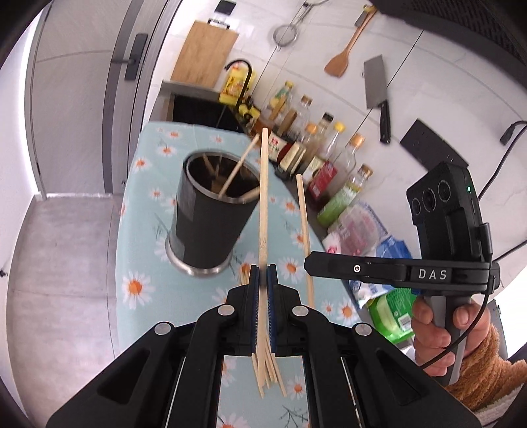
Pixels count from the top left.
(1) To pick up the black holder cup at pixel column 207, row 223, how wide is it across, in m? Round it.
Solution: 0.09 metres
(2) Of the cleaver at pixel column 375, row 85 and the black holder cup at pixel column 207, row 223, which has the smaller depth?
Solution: The black holder cup
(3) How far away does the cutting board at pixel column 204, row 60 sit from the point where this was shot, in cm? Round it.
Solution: 78 centimetres
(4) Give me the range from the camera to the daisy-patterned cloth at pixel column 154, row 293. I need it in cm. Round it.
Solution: 25 centimetres
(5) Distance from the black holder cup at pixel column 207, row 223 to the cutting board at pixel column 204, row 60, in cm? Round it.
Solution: 103 centimetres
